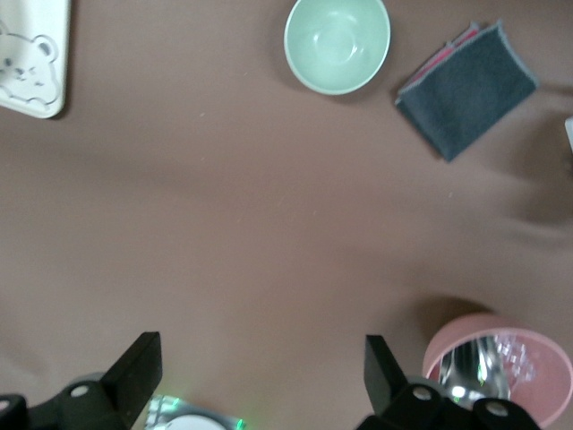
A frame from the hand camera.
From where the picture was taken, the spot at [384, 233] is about 52.2 centimeters away.
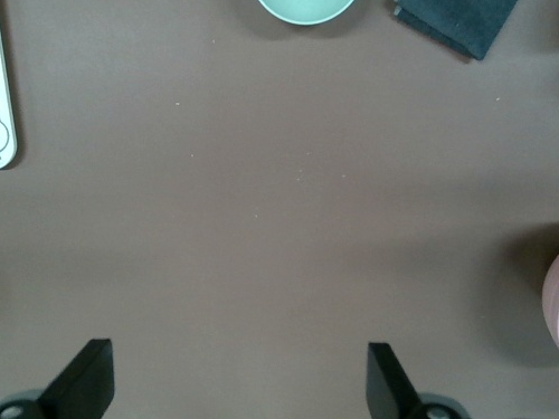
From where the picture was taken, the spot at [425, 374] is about 59.1 centimeters away.
